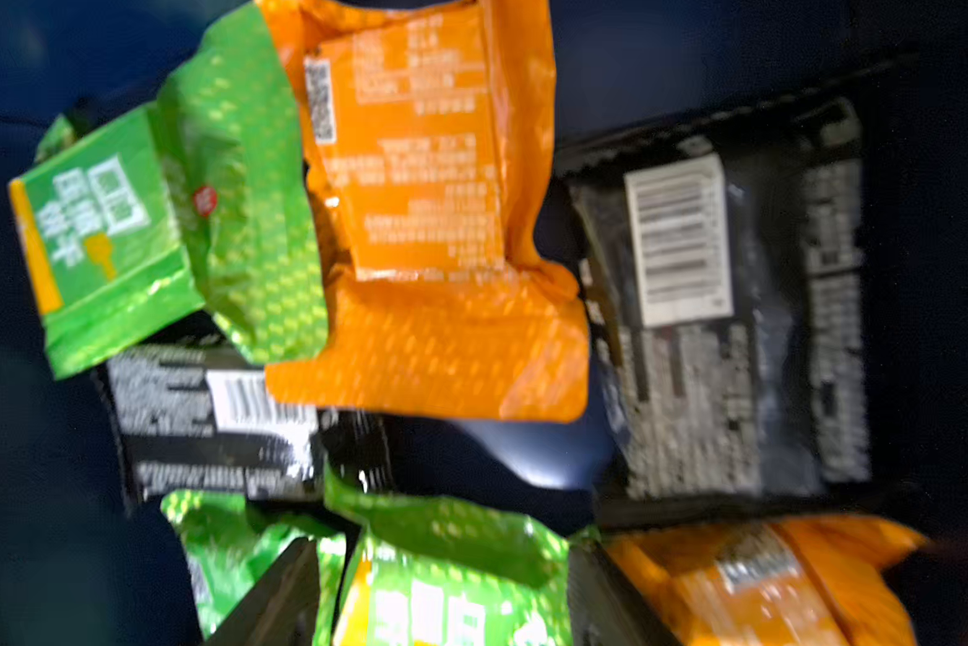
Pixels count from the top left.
Quick one: depth of the orange cookie packet seen at 426,91?
A. 0.128 metres
B. 0.046 metres
C. 0.212 metres
D. 0.077 metres
-> D
Move the end effector until it points at the green cookie packet seen at 454,607 — how far in each direction, sideways and vertical?
-> Right 0.005 metres / down 0.012 metres
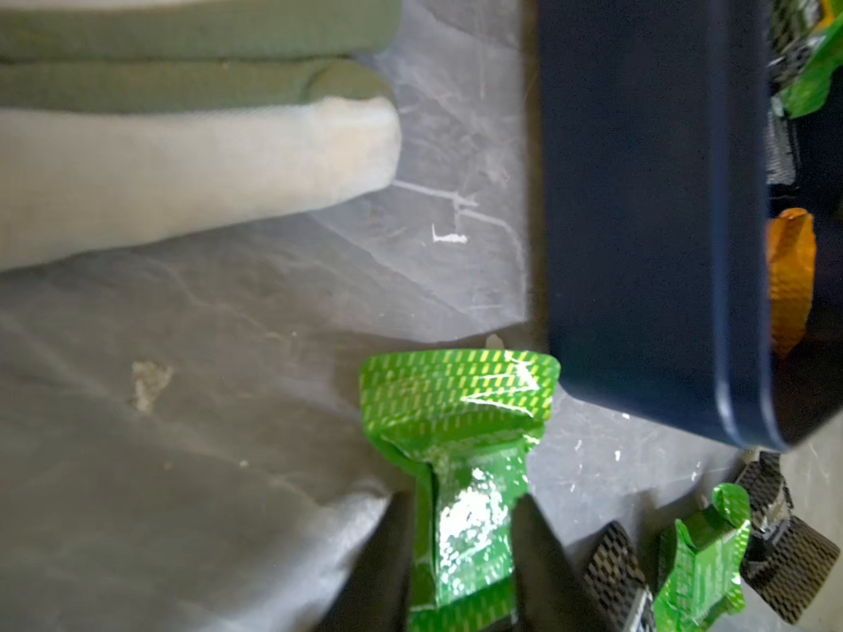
Quick one: depth of the black checkered packet seen at 791,557?
A. 0.436 metres
B. 0.216 metres
-> B
Move the end effector until it points at the green packet seen at 702,551 — how far in each direction, sideways and vertical?
A. right 0.117 metres / up 0.085 metres
B. left 0.117 metres / down 0.085 metres
C. left 0.117 metres / up 0.085 metres
D. right 0.117 metres / down 0.085 metres
-> D
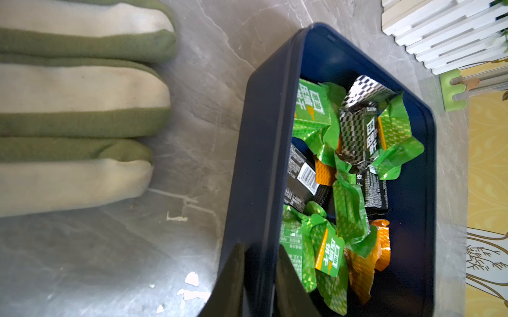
Quick one: depth of the green packet seen at 316,128?
A. 0.292 metres
B. 0.137 metres
-> B
Move the end effector until it points at the green packet seen at 316,128 — how far in each direction, sideways and vertical?
A. right 0.047 metres / down 0.043 metres
B. right 0.047 metres / up 0.043 metres
C. left 0.047 metres / up 0.043 metres
D. left 0.047 metres / down 0.043 metres
-> B
